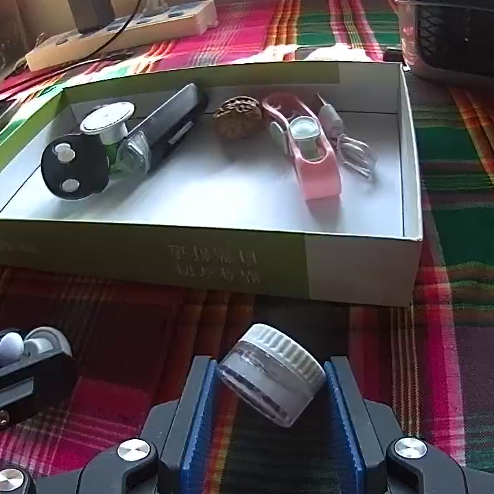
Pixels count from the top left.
the walnut broader than 1.7 centimetres
Write 1 for yes and 0 for no. 1
How far apart, point to point, are the white ribbed lid at (293,358) and the walnut at (236,119)? 15.6 centimetres.
